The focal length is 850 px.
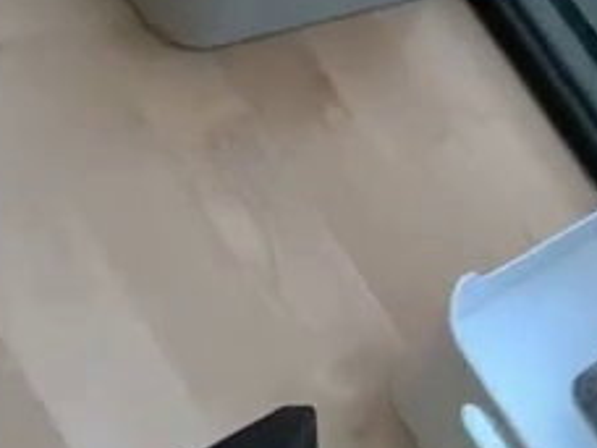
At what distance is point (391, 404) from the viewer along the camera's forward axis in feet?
1.189

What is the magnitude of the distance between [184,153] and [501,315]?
16.2 centimetres

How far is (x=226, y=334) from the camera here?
357mm

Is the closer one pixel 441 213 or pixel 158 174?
pixel 158 174

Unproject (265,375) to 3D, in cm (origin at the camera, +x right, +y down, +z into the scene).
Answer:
(-1.2, 6.2, 35.3)

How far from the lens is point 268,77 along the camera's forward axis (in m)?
0.424

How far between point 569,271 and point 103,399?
0.756 feet

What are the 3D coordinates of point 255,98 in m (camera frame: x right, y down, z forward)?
(-0.018, -0.058, 0.416)

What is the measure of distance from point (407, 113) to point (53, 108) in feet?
0.544

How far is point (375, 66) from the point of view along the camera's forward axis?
447 millimetres

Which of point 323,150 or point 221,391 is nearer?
point 221,391

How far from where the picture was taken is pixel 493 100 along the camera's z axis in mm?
462

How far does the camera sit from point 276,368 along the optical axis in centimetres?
35.6

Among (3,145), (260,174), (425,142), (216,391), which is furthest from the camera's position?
(425,142)

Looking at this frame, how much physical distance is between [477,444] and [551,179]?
0.625ft

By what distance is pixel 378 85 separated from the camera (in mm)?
442

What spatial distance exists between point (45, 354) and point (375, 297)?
13.7 centimetres

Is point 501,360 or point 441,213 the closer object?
point 501,360

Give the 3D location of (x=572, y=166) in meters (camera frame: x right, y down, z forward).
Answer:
(0.152, -0.033, 0.458)

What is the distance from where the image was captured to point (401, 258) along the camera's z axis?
0.398 meters

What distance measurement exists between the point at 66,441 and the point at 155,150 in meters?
0.130

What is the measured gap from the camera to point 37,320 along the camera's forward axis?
0.339 metres

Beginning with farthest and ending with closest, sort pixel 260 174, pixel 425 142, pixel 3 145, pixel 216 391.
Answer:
pixel 425 142, pixel 260 174, pixel 3 145, pixel 216 391
